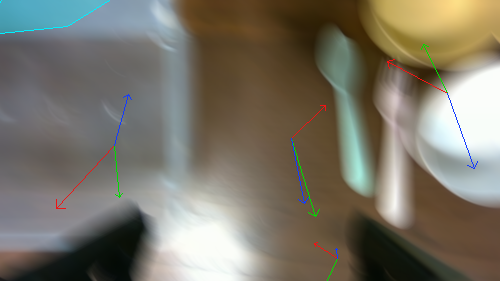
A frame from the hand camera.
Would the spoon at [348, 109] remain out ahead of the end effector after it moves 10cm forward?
yes

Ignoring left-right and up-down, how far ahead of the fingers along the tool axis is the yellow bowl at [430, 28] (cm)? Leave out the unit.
20.0

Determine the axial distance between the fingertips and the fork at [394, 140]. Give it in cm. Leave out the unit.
16.2

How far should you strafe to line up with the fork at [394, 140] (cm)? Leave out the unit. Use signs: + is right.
+14.9

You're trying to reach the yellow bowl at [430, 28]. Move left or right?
right

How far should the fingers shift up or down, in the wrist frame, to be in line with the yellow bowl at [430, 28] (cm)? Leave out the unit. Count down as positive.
-6.8

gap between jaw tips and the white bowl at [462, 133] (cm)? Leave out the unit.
27.4

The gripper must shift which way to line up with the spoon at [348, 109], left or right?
right

